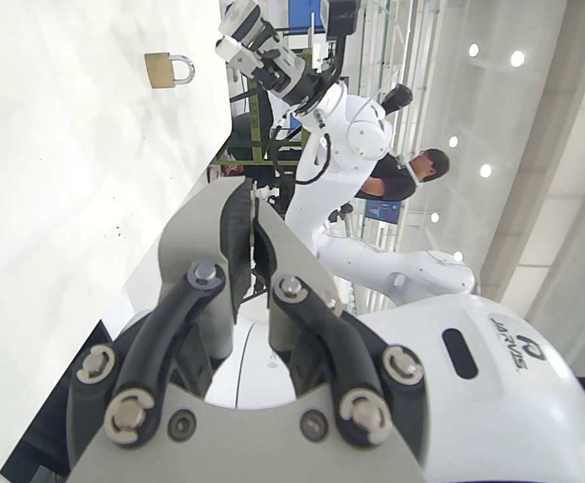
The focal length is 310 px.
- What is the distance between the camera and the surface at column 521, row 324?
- Roughly 16.5 in from the viewpoint.
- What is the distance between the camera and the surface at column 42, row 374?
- Roughly 9.9 in from the viewpoint.
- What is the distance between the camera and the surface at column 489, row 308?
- Roughly 17.6 in from the viewpoint.
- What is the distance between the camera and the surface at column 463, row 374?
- Roughly 14.9 in from the viewpoint.
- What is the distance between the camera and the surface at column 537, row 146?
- Roughly 152.8 in from the viewpoint.
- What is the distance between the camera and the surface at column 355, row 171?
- Roughly 19.0 in from the viewpoint.
